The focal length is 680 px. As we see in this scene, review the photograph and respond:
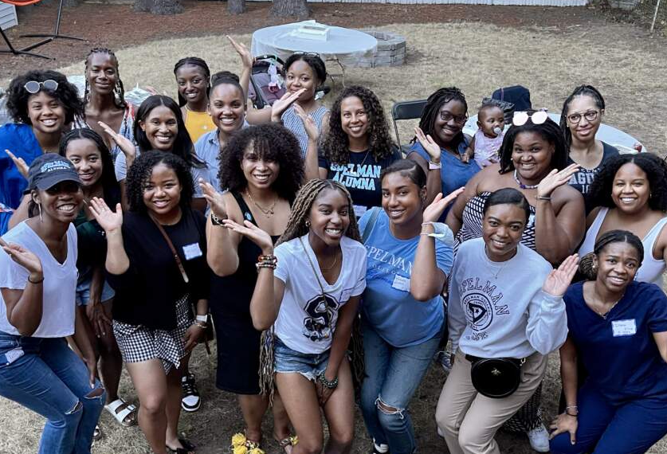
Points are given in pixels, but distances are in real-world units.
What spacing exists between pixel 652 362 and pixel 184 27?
14.0 metres

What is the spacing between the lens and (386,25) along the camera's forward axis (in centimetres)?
1551

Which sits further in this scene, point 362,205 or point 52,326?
point 362,205

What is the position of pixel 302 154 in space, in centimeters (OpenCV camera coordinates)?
(-19, -43, 409)

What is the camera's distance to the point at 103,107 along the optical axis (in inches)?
192

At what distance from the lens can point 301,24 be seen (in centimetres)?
1076

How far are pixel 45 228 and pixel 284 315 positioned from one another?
1.18 m

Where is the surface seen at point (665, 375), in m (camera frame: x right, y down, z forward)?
(1.59, 0.71, 3.24)

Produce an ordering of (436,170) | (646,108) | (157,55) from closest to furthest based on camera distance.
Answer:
(436,170)
(646,108)
(157,55)

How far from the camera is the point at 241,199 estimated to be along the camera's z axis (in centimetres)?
361

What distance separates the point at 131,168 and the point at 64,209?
532 millimetres

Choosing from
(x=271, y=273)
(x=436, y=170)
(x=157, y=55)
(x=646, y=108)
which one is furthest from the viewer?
(x=157, y=55)

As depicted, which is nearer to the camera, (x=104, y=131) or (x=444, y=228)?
(x=444, y=228)

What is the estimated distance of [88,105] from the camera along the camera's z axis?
489 centimetres

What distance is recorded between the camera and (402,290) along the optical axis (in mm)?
3357

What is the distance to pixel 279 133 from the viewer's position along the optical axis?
148 inches

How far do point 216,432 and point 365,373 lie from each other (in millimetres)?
1159

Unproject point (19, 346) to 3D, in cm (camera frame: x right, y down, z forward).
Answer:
(-145, 56, 312)

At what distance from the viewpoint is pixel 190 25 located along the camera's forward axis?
1544 cm

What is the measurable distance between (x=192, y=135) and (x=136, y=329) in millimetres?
1798

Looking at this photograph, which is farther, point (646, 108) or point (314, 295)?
point (646, 108)

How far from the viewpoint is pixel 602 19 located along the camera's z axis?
610 inches

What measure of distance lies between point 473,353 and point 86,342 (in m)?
2.07
